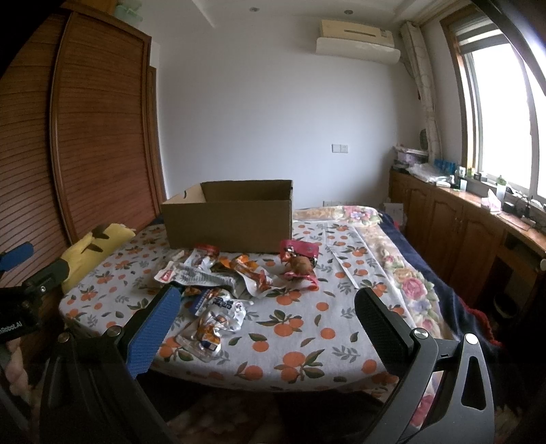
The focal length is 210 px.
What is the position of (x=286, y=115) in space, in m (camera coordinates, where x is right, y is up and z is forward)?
(0.186, 1.100, 1.873)

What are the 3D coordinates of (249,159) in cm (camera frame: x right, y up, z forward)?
(-18.6, 69.1, 207.9)

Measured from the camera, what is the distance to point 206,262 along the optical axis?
0.414m

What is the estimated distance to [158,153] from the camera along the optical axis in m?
2.039

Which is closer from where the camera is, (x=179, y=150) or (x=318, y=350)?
(x=318, y=350)

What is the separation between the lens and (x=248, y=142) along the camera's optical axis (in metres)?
2.009

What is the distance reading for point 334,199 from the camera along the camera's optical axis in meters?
2.168

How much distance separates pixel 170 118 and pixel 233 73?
2.795 feet

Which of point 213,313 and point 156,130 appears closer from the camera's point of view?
point 213,313

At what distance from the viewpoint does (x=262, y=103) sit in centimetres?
183.9

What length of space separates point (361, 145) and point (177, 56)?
7.509 ft

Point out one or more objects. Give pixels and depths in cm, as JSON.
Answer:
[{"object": "floral blanket", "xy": [410, 283], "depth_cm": 66.0}, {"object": "box", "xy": [229, 219], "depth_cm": 44.4}, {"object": "red packet", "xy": [299, 251], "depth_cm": 41.5}]

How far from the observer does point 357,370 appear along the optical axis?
0.632 feet

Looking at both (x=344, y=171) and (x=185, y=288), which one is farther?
(x=344, y=171)

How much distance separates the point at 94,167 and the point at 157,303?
102.5 cm

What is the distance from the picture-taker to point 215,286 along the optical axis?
1.105 ft

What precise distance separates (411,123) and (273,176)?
5.563 feet

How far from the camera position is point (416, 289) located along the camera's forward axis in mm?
626
